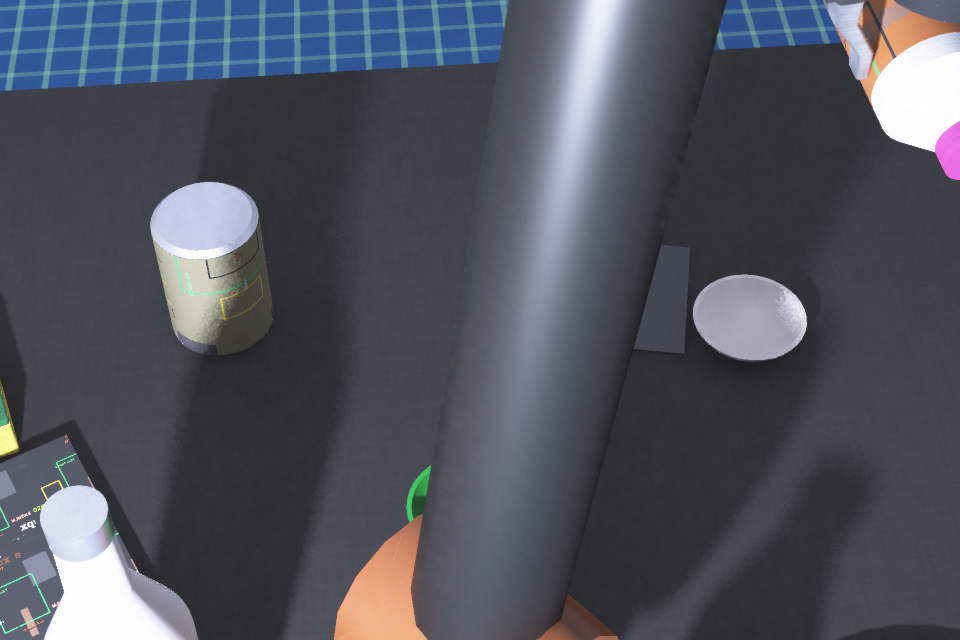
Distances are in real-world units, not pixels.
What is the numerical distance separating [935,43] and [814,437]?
0.40m

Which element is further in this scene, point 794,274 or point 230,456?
point 794,274

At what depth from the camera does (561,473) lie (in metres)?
0.69

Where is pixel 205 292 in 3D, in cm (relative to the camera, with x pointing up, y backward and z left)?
(1.9, -111.7, 18.9)

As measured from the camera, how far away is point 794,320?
1.18m

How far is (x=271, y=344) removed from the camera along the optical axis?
1.18 meters

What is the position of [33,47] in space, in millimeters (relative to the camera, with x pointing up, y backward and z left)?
(425, -2532, 696)

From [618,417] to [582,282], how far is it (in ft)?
1.74

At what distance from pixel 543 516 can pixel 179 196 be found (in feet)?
1.68

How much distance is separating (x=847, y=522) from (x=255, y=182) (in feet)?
1.75

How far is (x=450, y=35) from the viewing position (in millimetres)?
2546

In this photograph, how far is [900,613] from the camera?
1032 mm

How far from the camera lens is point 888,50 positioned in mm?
796

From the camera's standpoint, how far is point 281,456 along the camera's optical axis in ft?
3.66

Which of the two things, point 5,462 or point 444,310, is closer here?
point 5,462

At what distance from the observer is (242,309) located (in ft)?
3.75

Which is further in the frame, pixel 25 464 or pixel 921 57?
pixel 25 464
